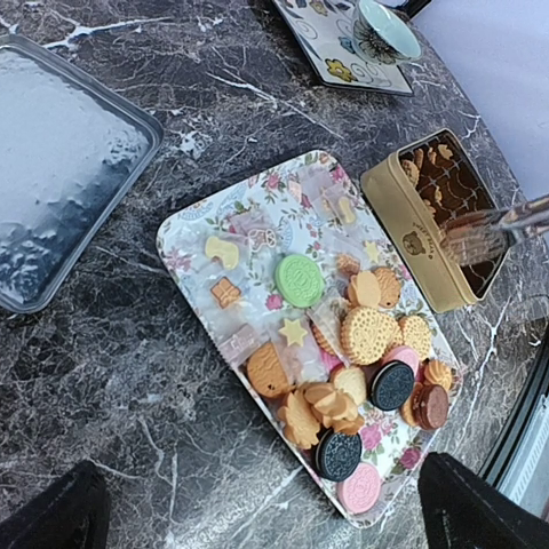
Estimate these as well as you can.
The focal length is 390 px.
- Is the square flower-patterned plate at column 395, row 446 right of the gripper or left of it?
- Right.
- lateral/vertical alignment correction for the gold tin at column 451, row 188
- You'd go 228 mm right and 11 mm up.
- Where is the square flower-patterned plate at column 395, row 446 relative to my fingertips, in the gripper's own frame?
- The gripper should go 124 mm right, 187 mm down and 169 mm forward.
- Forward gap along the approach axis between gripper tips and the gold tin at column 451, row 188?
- Something like 369 mm.
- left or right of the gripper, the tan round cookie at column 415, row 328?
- The answer is right.
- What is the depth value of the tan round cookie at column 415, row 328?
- 362 mm, roughly.
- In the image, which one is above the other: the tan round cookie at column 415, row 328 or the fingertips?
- In the image, the tan round cookie at column 415, row 328 is above the fingertips.
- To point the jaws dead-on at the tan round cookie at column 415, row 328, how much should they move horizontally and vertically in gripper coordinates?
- Aligning the claw with the tan round cookie at column 415, row 328 in the end effector's frame takes 152 mm right and 107 mm down.
